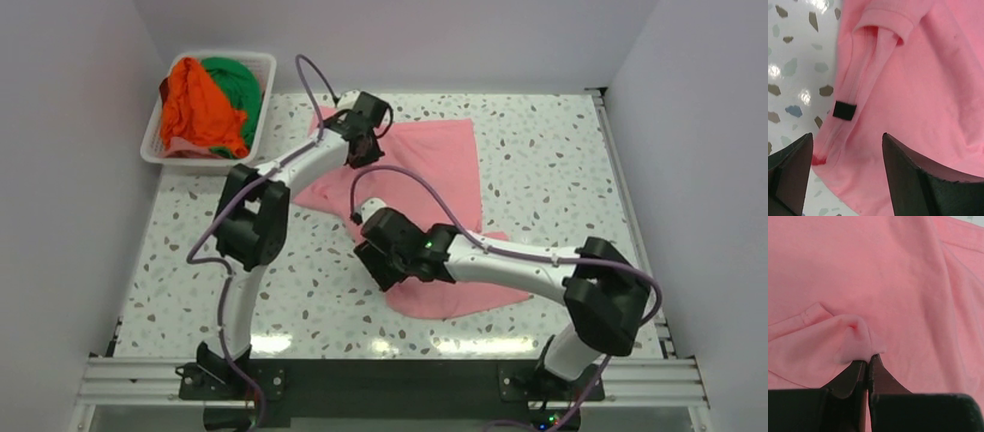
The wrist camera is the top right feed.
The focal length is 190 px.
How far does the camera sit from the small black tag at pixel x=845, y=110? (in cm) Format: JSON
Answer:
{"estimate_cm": 18.0}
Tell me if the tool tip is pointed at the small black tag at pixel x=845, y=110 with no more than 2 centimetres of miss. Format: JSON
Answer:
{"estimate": true}
